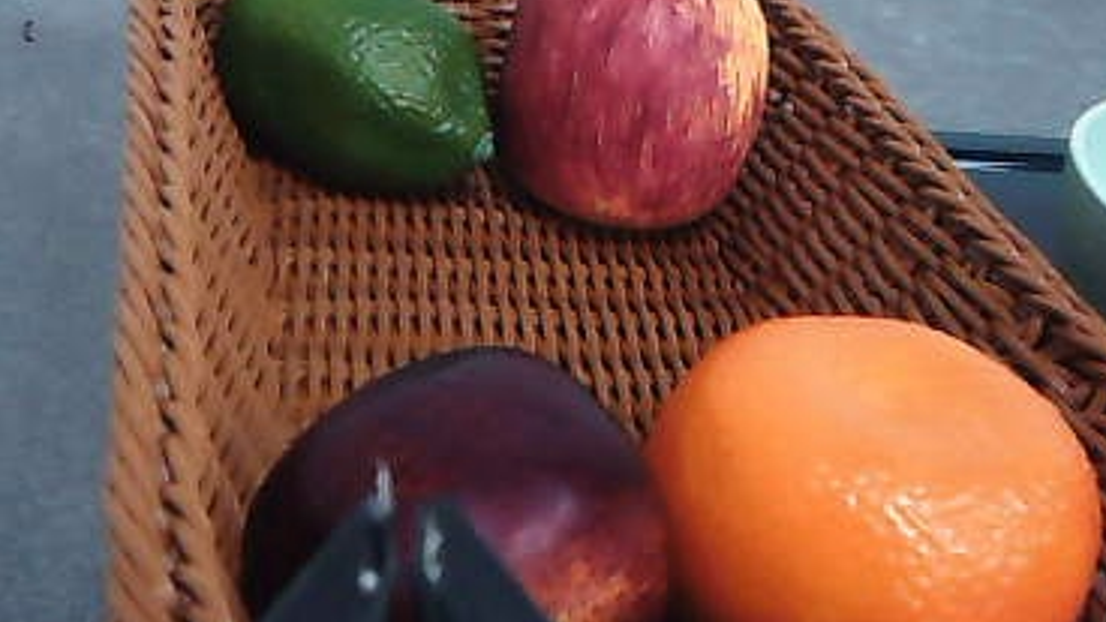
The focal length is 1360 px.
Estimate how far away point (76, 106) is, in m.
0.416
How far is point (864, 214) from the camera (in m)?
0.339
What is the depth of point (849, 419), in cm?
22.9
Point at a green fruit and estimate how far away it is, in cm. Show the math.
Position in the image: (350, 73)
Opposite edges: (227, 13), (491, 144)
Apparent size = √((491 − 227)² + (144 − 13)²) = 295 px
True size ≈ 7.8 cm
Distance = focal length × true size ÷ apparent size = 1360 × 7.8 ÷ 295 = 36.0 cm
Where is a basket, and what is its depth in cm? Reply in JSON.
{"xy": [268, 289], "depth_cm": 32.8}
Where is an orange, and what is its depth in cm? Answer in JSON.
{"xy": [882, 503], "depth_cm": 21.7}
